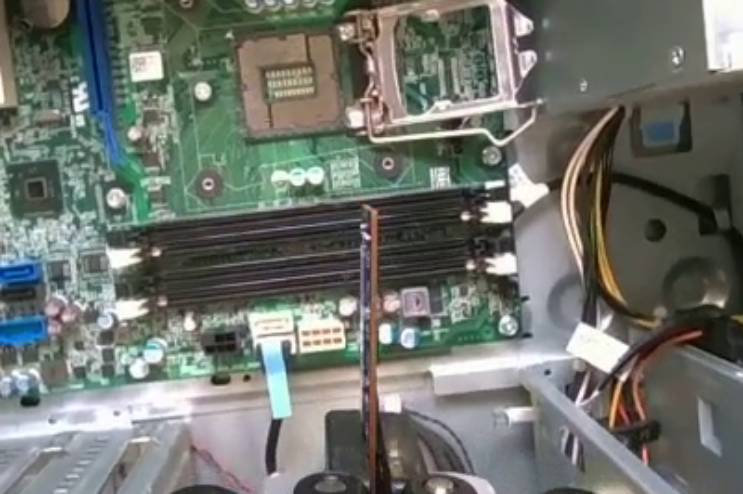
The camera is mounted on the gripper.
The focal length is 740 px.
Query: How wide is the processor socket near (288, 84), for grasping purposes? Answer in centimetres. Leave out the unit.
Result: 3.9
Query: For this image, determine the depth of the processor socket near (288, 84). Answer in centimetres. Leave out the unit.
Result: 29.9
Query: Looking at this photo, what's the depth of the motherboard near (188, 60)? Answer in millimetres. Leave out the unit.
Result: 299
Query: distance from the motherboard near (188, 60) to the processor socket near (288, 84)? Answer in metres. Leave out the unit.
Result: 0.042
